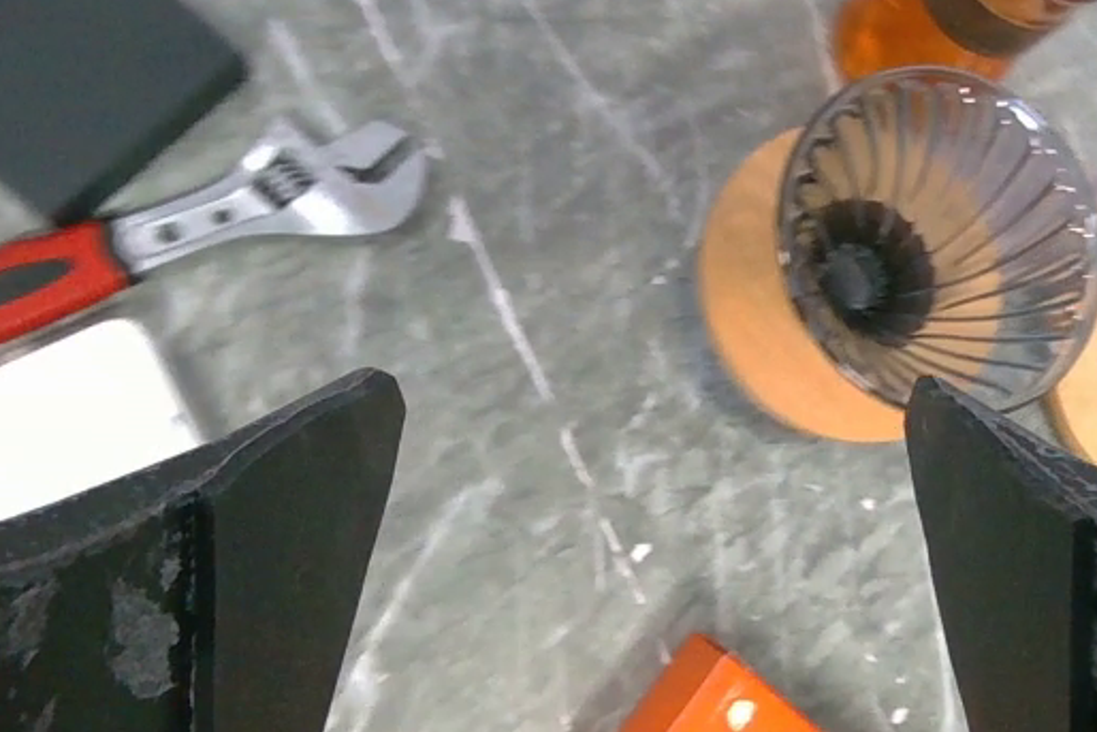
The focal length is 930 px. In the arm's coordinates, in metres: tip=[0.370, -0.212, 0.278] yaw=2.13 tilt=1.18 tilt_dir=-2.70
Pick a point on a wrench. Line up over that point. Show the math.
Wrench: at (340, 188)
Going straight down, the gripper lands at: (502, 480)
Offset right in the picture ≈ -0.077 m
Offset up in the picture ≈ 0.115 m
Picture right, in the arm's axes = (cos(yaw), sin(yaw)) = (cos(2.13), sin(2.13)) = (-0.531, 0.848)
Picture up, in the arm's axes = (-sin(yaw), cos(yaw)) = (-0.848, -0.531)
Move = offset right · picture right + offset up · picture up = -0.077 · (-0.531, 0.848) + 0.115 · (-0.848, -0.531) = (-0.057, -0.126) m
New position = tip + move = (0.370, -0.212) + (-0.057, -0.126) = (0.313, -0.338) m
Distance to move = √((-0.057)² + (-0.126)²) = 0.138 m
Lined up before moving (within 0.02 m)? 0.138 ≥ 0.02, so no
